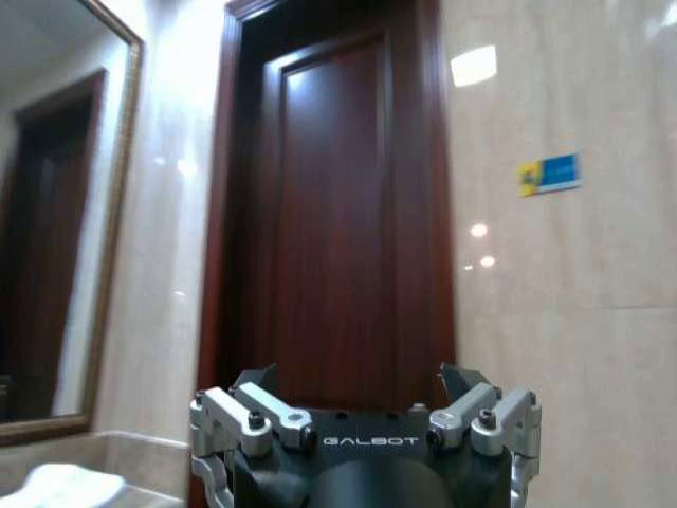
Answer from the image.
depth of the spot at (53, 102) Close to 159.1 cm.
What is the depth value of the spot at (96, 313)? The camera is 113.2 cm from the spot at (96, 313).
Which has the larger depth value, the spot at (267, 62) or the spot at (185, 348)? The spot at (267, 62) lies farther out.
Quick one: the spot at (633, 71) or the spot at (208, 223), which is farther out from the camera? It would be the spot at (208, 223).
